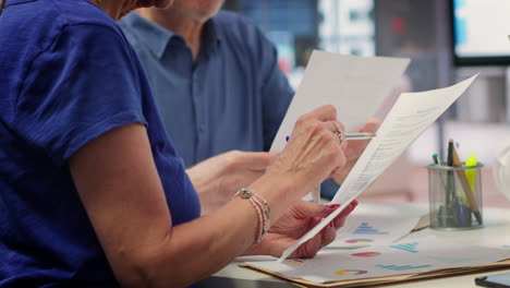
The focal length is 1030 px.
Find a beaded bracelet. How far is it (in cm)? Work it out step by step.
Pixel: (258, 208)
Opposite edges: (246, 188), (266, 231)
Size in pixels = √((266 − 246)² + (231 − 188)²) = 47 px
True size ≈ 5.5 cm
Distance from the camera = focal length × true size / size in pixels = 1030 × 5.5 / 47 = 120.5 cm
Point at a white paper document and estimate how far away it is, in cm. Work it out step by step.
Pixel: (390, 144)
Opposite edges: (279, 260), (473, 76)
Size in pixels = √((473 − 279)² + (260 − 76)²) = 267 px
True size ≈ 33.4 cm
Distance from the camera = focal length × true size / size in pixels = 1030 × 33.4 / 267 = 128.8 cm
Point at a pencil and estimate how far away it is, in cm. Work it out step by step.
Pixel: (466, 188)
Opposite edges: (453, 147), (481, 224)
Size in pixels = √((481 − 453)² + (224 − 147)²) = 82 px
True size ≈ 11.6 cm
Distance from the camera = focal length × true size / size in pixels = 1030 × 11.6 / 82 = 145.7 cm
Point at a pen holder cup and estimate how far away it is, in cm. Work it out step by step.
Pixel: (454, 196)
Opposite edges: (452, 167), (458, 229)
Size in pixels = √((458 − 452)² + (229 − 167)²) = 62 px
True size ≈ 8.9 cm
Distance from the camera = focal length × true size / size in pixels = 1030 × 8.9 / 62 = 147.9 cm
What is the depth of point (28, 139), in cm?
112.6
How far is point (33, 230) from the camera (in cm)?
117.1
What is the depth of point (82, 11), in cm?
114.9
